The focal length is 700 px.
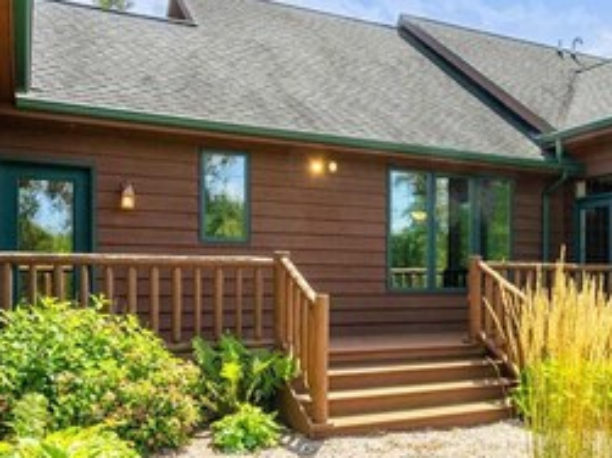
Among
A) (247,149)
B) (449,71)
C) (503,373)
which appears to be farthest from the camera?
(449,71)

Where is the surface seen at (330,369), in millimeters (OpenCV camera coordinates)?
(259, 1338, 6673)

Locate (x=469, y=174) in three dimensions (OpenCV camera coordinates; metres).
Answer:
(2.24, -0.74, 9.39)

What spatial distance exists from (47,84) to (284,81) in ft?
9.78

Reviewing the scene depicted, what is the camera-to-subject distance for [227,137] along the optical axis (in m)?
8.29

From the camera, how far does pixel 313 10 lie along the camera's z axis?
41.5 feet

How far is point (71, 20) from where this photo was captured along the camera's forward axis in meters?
9.94

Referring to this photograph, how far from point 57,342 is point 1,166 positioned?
2.96 metres

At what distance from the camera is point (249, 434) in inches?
218

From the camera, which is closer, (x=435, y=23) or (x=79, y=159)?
(x=79, y=159)

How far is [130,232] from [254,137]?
1699 mm

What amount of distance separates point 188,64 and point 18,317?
15.2 feet

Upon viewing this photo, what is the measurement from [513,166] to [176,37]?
4.92m

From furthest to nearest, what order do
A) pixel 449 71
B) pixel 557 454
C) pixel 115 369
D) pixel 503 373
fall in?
pixel 449 71 > pixel 503 373 > pixel 115 369 > pixel 557 454

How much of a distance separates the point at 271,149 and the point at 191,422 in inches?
154

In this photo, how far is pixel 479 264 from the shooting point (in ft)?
23.9

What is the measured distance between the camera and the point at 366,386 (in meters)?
6.50

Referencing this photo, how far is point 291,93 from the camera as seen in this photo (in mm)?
9485

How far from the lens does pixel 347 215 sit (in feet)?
29.2

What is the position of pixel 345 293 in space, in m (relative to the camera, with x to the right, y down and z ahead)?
(0.53, 0.82, 8.85)

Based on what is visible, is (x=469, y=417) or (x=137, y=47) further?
(x=137, y=47)

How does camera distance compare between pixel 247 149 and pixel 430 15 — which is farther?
pixel 430 15

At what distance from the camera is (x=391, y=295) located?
9005 millimetres
